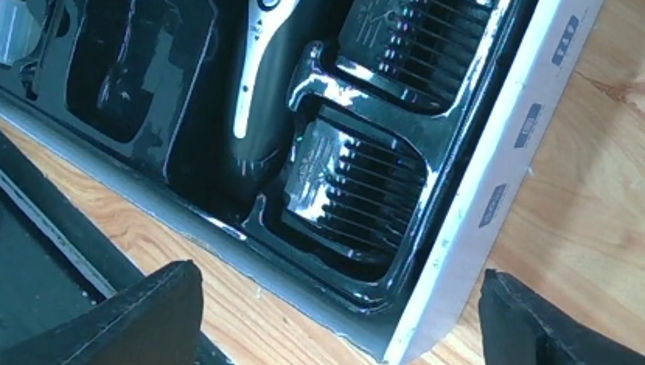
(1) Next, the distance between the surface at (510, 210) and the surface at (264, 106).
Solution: My estimate is 10.2 cm.
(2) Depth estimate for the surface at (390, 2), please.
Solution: I'd say 22.4 cm.
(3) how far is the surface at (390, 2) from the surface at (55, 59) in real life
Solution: My estimate is 16.2 cm.
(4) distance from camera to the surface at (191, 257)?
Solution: Maybe 33.9 cm.
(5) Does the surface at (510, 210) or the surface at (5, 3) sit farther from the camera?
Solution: I'd go with the surface at (5, 3).
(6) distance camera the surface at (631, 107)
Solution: Roughly 22.7 cm from the viewpoint.
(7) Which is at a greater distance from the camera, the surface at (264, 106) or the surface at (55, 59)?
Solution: The surface at (55, 59) lies farther out.
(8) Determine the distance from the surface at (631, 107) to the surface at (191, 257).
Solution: My estimate is 21.6 cm.
